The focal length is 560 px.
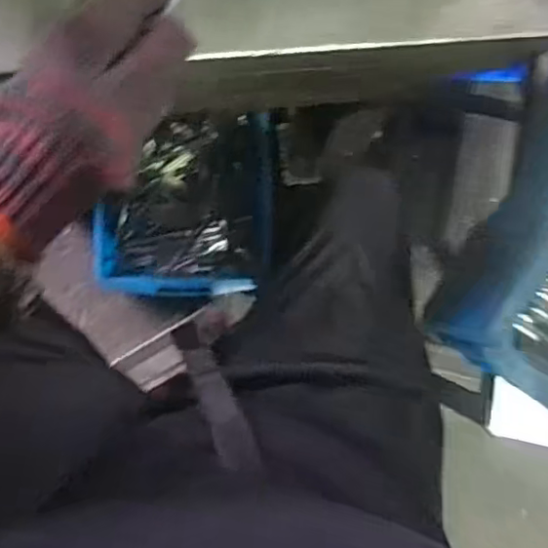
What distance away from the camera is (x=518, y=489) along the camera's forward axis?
133.2cm

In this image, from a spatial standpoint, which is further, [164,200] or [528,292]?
[164,200]

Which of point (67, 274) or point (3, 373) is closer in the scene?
point (3, 373)

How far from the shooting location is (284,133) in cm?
100.7

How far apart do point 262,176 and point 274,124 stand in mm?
99

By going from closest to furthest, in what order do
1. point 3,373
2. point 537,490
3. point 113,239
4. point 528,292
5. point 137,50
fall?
point 137,50 → point 3,373 → point 528,292 → point 113,239 → point 537,490

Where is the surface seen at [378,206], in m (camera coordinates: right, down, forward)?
(0.105, -0.074, 0.613)

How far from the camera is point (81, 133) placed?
0.744 ft

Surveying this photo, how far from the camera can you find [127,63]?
24.5 cm

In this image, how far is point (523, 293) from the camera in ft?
1.49

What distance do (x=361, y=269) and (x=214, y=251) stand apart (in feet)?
1.83

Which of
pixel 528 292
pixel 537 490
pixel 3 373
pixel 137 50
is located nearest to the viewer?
pixel 137 50

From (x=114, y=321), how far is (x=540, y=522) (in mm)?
912

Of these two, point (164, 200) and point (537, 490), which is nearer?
point (164, 200)

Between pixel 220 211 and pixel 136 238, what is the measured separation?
0.574ft

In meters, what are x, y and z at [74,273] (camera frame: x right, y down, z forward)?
(-0.415, 0.001, 1.136)

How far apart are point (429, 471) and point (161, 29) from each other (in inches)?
16.02

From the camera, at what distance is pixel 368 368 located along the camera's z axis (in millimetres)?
518

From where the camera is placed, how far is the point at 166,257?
106.9cm

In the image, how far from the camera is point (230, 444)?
1.286 feet

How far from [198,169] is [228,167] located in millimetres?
65

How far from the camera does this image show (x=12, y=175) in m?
0.22

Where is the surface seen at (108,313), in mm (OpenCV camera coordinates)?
(-344, 80, 1154)
